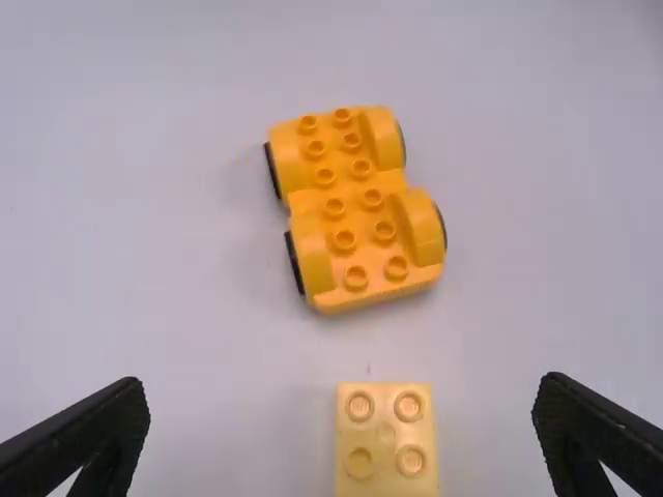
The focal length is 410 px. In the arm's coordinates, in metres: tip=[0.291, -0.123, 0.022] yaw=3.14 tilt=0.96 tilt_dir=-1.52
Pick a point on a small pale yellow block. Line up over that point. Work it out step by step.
Small pale yellow block: at (386, 439)
Going straight down, the gripper lands at: (353, 418)
Gap right in the image ≈ 0.011 m
Gap up in the image ≈ -0.007 m
Image right, in the arm's axes = (cos(yaw), sin(yaw)) = (cos(3.14), sin(3.14)) = (-1.000, 0.002)
Image up, in the arm's axes = (-sin(yaw), cos(yaw)) = (-0.002, -1.000)
Move = gap right * image right + gap up * image up = 0.011 * (-1.000, 0.002) + (-0.007) * (-0.002, -1.000) = (-0.011, 0.007) m
Target = tip + move = (0.291, -0.123) + (-0.011, 0.007) = (0.280, -0.116) m
Length of the move = sqrt((-0.011)^2 + 0.007^2) = 0.013 m
Lined up before the move (within 0.02 m)? 0.013 < 0.02, so yes
